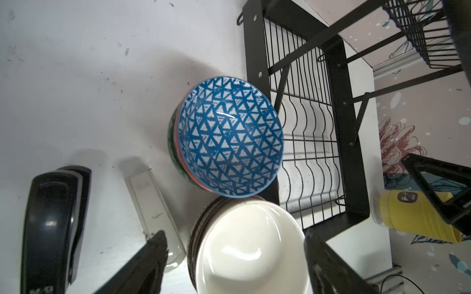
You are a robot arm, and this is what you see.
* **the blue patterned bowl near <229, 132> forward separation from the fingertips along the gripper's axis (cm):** 13.9
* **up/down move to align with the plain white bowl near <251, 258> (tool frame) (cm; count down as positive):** +11.1
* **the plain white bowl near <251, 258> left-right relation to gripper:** right
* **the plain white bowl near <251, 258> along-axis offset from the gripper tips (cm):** 5.4
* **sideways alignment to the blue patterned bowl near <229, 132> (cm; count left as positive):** +0.4
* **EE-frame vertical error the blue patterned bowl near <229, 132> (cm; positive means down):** -0.3
